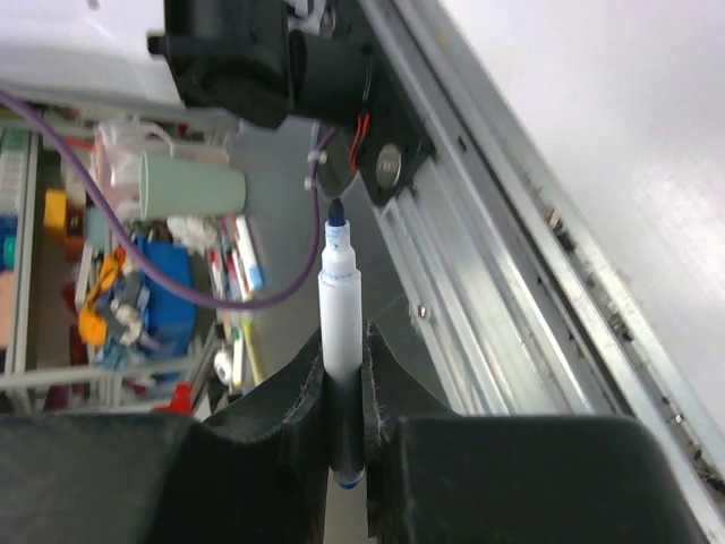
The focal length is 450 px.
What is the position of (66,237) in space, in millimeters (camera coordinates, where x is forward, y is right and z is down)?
(2104, -1417, -179)

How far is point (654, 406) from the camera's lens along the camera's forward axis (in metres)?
0.18

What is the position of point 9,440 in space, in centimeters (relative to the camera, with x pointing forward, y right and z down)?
(3.3, -2.6, 1.2)

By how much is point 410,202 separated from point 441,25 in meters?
0.11

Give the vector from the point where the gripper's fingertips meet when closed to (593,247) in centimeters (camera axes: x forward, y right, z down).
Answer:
(5.0, 10.7, -3.2)

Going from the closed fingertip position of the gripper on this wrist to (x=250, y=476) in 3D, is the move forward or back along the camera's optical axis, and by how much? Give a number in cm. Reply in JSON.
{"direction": "back", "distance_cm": 10.3}

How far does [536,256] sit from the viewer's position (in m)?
0.23

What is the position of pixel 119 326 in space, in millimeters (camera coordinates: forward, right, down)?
(1588, -876, 185)

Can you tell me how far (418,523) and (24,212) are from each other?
2464 mm

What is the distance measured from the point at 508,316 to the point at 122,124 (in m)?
0.59

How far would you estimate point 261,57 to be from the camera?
0.859 feet

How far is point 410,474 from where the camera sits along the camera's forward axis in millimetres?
31

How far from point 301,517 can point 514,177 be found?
0.21m

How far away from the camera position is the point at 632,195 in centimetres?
18.3

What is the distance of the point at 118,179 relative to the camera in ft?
1.99

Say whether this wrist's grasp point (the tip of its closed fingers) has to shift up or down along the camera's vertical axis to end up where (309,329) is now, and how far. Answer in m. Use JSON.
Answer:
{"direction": "down", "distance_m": 0.036}

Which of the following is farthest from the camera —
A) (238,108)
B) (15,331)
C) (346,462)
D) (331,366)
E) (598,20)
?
(15,331)

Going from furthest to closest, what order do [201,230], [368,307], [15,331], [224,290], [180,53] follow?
[15,331]
[201,230]
[224,290]
[368,307]
[180,53]

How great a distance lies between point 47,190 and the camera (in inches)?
87.10

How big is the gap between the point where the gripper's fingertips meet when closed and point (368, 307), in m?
0.21

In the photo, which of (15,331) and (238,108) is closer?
(238,108)

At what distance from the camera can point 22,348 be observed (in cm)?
168.3

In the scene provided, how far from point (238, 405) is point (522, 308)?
18.5 cm

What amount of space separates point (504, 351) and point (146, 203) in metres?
0.49

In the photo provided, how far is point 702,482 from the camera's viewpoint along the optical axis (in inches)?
6.44

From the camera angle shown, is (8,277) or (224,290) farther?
(8,277)
